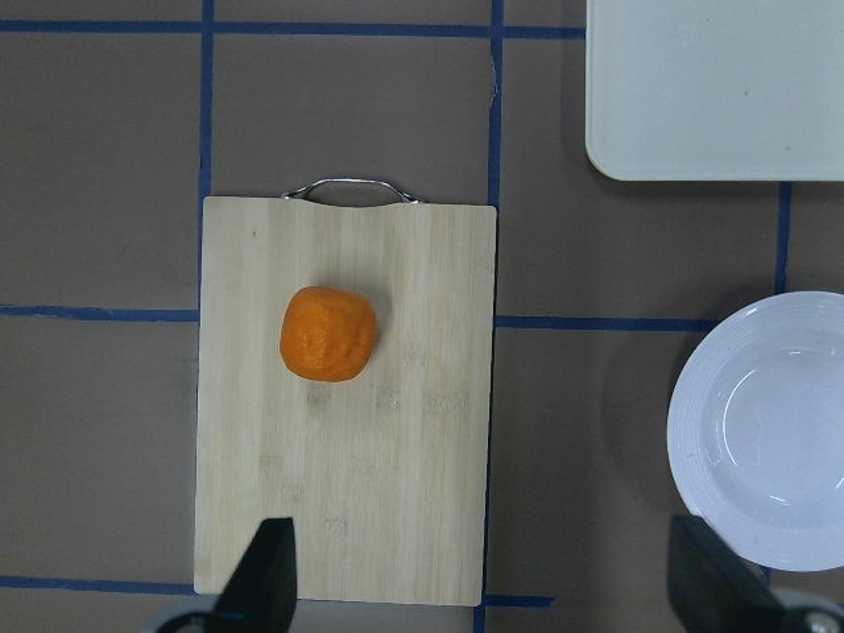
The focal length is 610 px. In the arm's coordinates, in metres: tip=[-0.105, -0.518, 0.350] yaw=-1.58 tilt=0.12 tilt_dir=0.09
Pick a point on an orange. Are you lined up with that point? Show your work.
Orange: pixel (329, 334)
Going straight down, the gripper lands at: (449, 389)
Error right in the image ≈ -0.086 m
Error up in the image ≈ 0.049 m
Image right, in the arm's axes = (cos(yaw), sin(yaw)) = (cos(-1.58), sin(-1.58)) = (-0.009, -1.000)
Image up, in the arm's axes = (-sin(yaw), cos(yaw)) = (1.000, -0.009)
Move = error right * image right + error up * image up = -0.086 * (-0.009, -1.000) + 0.049 * (1.000, -0.009) = (0.050, 0.086) m
Target = tip + move = (-0.105, -0.518) + (0.050, 0.086) = (-0.055, -0.432) m
Length of the move = sqrt(0.050^2 + 0.086^2) = 0.099 m
Lined up (within 0.02 m)? 0.099 >= 0.02, so no
